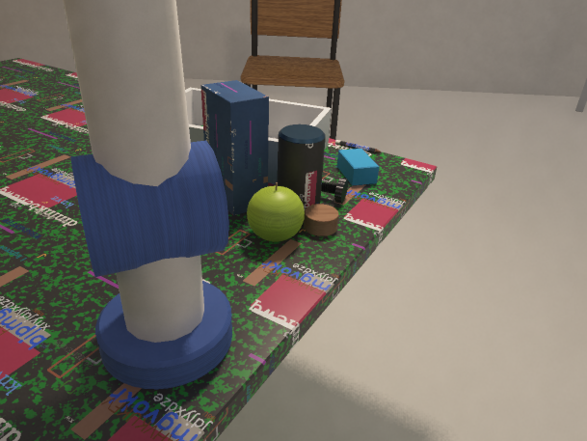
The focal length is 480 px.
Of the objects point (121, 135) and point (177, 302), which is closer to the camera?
point (121, 135)

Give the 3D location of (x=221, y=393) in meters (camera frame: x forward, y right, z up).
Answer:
(0.435, -0.066, -0.157)

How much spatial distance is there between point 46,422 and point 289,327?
0.775ft

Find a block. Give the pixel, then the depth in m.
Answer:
(358,167), 0.785 m

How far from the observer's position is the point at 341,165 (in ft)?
2.75

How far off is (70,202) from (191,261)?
0.39 m

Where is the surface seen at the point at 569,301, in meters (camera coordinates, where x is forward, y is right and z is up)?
(1.553, 0.898, -0.264)

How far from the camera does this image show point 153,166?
1.171 ft

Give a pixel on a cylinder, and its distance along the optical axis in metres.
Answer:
(321, 220), 0.653 metres

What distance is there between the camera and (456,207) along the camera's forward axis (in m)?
2.06

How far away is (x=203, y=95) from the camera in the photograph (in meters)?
0.68

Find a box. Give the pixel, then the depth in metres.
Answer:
(237, 138), 0.644 metres

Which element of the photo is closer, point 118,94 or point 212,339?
point 118,94

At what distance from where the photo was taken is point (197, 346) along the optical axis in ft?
1.43

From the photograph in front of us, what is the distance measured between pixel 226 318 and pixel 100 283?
0.18m

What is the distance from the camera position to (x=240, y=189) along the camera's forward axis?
0.69m

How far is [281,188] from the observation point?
0.63 m

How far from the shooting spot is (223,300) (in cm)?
49.0

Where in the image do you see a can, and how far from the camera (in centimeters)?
(302, 161), 65.5 centimeters

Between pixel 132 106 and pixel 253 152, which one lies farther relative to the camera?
pixel 253 152

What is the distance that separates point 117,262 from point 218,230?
3.20 inches
